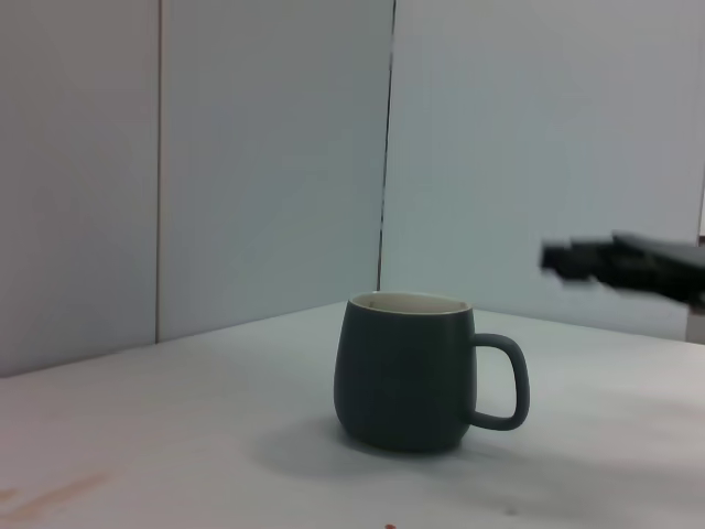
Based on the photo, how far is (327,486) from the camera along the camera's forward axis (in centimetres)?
36.7

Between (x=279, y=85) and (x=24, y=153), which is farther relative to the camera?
(x=279, y=85)

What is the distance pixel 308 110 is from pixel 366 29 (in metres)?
0.159

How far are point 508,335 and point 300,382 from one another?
1.013 feet

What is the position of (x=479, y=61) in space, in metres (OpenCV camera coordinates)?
(0.172, -0.265, 0.866)

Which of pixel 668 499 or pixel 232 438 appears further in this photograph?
pixel 232 438

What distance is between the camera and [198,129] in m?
0.649

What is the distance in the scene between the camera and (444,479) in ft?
1.255

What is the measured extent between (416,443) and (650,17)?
0.599 metres

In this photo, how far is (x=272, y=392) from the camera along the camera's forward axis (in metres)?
0.523

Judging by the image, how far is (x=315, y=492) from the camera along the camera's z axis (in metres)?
0.360

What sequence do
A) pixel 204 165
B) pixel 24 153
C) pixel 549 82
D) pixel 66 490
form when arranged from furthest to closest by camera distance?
pixel 549 82 > pixel 204 165 > pixel 24 153 > pixel 66 490

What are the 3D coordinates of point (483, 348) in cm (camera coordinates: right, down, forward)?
(14.2, 8.4, 69.2)

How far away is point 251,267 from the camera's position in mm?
744

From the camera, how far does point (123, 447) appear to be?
407 mm

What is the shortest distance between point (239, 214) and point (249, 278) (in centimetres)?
7.5

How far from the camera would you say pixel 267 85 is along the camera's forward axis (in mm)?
720

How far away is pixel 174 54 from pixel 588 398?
466 mm

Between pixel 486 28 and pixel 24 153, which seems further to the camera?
pixel 486 28

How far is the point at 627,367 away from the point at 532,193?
278 mm

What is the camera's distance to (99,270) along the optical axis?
57.8cm

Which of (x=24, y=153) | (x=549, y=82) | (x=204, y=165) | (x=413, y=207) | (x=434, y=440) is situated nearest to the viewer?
(x=434, y=440)

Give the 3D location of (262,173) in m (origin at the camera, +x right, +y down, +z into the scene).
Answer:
(-0.090, -0.103, 0.735)
